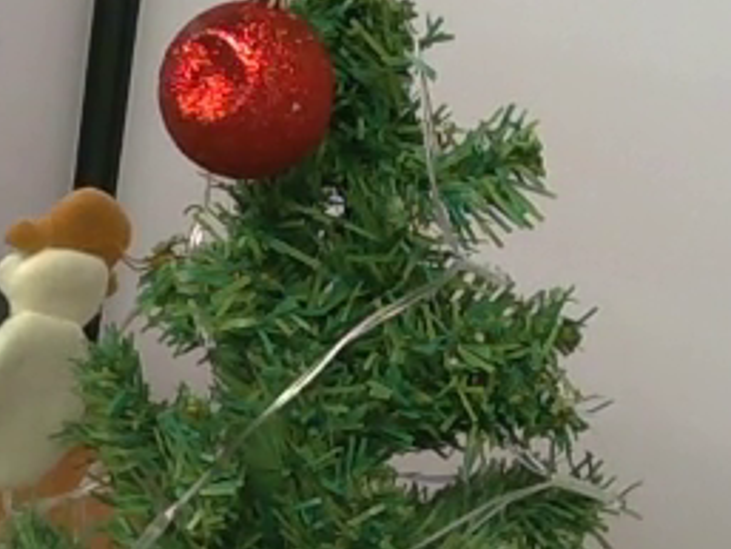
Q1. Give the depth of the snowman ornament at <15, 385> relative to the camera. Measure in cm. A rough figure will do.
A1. It's about 40 centimeters away.

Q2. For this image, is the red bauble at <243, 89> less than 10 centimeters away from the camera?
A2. No

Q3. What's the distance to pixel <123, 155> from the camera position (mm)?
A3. I'd say 983 millimeters.

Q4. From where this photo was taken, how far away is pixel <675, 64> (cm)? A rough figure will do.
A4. About 69 centimeters from the camera.

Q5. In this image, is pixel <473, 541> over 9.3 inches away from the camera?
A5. Yes

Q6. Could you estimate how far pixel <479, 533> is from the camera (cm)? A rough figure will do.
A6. Depth: 35 centimeters.

